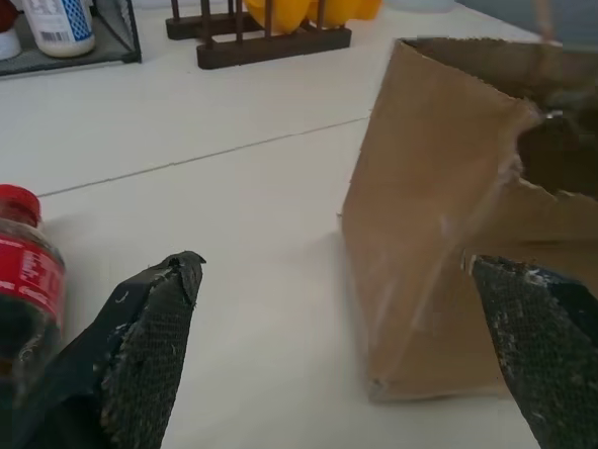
Along the camera's viewing axis, point (387, 362) is 5.9 inches out.
Comparing point (279, 52) and point (96, 74), the smaller distance from the camera belongs to point (96, 74).
Between point (207, 43) and point (400, 312), the one lying at greater depth is point (207, 43).
From the lens, point (232, 13) is about 19.9 inches away.
Point (151, 181) sits 10.7 inches from the camera.
The real-world distance between point (151, 181) and point (400, 312) is approximately 7.9 inches.
The distance of point (387, 362) from point (232, 13) is about 19.4 inches.
